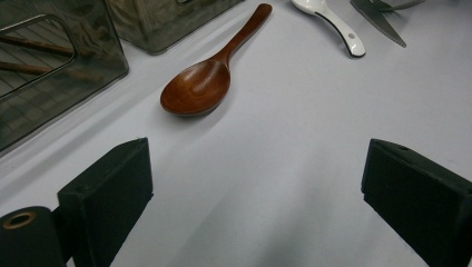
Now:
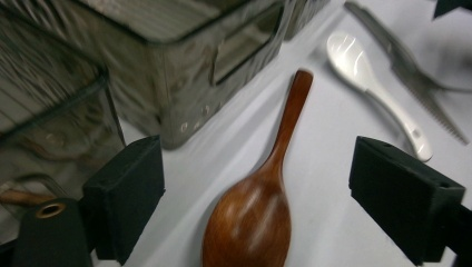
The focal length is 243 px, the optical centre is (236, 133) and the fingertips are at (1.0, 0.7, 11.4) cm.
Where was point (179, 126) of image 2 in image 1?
[157, 32]
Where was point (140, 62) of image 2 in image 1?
out of view
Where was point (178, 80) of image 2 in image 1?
out of view
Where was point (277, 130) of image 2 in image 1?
[232, 38]
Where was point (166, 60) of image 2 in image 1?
out of view
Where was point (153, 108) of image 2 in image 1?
[135, 16]
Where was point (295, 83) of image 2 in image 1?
[256, 12]
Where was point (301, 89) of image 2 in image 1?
[259, 15]
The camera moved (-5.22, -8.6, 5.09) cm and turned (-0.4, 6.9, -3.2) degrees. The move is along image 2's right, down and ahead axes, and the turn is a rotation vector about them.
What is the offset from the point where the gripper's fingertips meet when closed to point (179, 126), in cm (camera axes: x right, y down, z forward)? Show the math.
Same point in image 1: (157, 32)
Lens distortion: small
Corrected for the turn = (157, 32) rotated by (0.4, -6.9, 3.2) degrees = (129, 20)
Disparity in y = 20 − 126 = -106 px
Pixels from centre = 20 − 133 = -113 px
Depth = (focal length × move down − pixels from centre × move ahead) / disparity = (243 × (-8.6) − (-113) × 5.09) / (-106) = (-2089.8 − (-575.17)) / (-106) = -1514.63 / (-106) = 14.3 cm
Right of the camera = (x − centre x) × depth / focal length = (179 − 236) × 14.3 / 243 = -3.4 cm
Down from the camera = (y − centre y) × depth / focal length = (126 − 133) × 14.3 / 243 = -0.4 cm
Offset = (right, down, depth) − fingertips = (-3.4, -0.4, 14.3) − (1.0, 0.7, 11.4) = (-4.4, -1.1, 2.9) cm
Between the fingers? no
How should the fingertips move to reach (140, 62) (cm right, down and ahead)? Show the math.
Same point in image 1: out of view, so can't triangulate
Depth by eye ≈ 10.4 cm
Right of the camera = (x − centre x) × depth / focal length = (140 − 236) × 10.4 / 243 = -4.1 cm
Down from the camera = (y − centre y) × depth / focal length = (62 − 133) × 10.4 / 243 = -3.0 cm
Offset = (right, down, depth) − fingertips = (-4.1, -3.0, 10.4) − (1.0, 0.7, 11.4) = (-5.1, -3.7, -1.0) cm
Between the fingers? no
